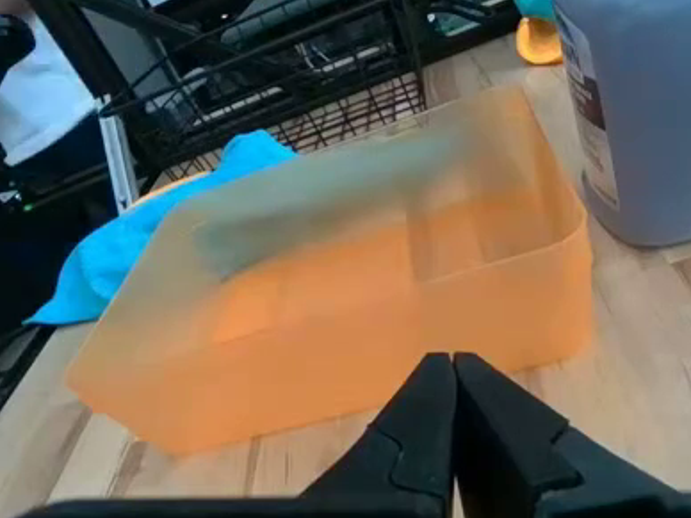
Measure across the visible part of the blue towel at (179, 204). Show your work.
True span ~ 25.1 cm
Edges: (35, 323), (267, 133)
Apparent span = sqrt((267 - 35)**2 + (323 - 133)**2) = 300 px
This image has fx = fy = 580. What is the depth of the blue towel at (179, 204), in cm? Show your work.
Distance from the camera = focal length * true span / apparent span = 580 * 25.1 / 300 = 48.5 cm
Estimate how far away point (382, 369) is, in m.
0.263
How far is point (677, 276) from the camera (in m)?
0.279
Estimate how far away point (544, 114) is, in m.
0.475
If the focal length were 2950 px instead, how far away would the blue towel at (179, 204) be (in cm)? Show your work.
Distance from the camera = focal length * true span / apparent span = 2950 * 25.1 / 300 = 246.8 cm
